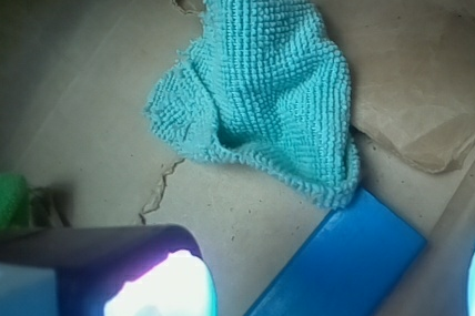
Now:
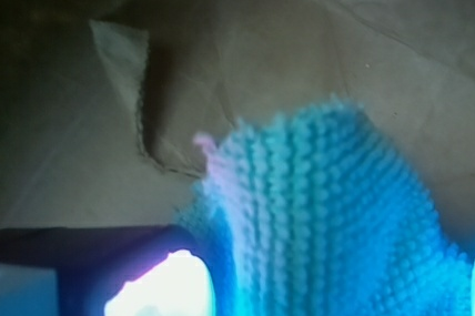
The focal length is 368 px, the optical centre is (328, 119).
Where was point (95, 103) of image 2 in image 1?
out of view
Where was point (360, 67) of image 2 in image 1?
out of view
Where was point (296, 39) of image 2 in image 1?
out of view
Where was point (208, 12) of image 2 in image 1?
out of view
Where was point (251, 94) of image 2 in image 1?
out of view
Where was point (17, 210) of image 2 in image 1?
[96, 56]
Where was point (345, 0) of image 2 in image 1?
out of view
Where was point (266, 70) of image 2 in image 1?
out of view
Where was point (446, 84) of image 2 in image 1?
out of view
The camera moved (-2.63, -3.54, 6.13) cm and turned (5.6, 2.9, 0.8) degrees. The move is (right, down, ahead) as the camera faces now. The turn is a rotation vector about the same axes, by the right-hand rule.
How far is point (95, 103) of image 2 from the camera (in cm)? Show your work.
In image 1: out of view, so can't triangulate
Depth: about 9.9 cm
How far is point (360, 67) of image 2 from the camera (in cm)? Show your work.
In image 1: out of view, so can't triangulate
Depth: about 9.4 cm
